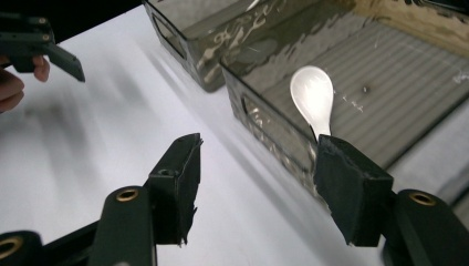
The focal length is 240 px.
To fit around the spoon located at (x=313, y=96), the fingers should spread 40 mm.
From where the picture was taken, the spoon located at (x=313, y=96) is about 244 mm away.
